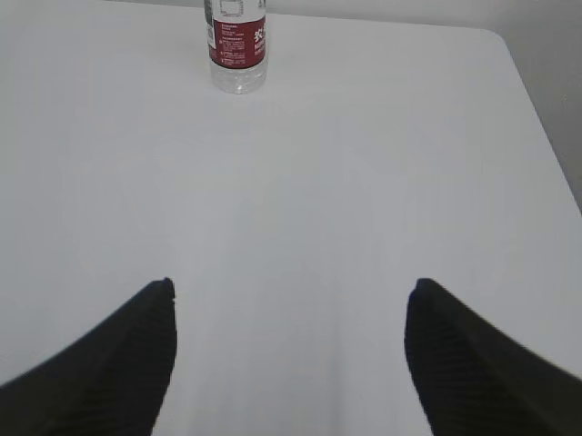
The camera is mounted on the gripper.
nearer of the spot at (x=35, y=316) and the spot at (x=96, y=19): The spot at (x=35, y=316).
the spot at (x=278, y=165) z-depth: 44 centimeters.
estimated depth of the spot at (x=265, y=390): 31 centimeters.
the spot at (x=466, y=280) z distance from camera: 37 centimeters.
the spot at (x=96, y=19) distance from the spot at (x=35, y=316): 40 centimeters.
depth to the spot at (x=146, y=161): 44 centimeters.
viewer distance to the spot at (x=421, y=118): 50 centimeters.
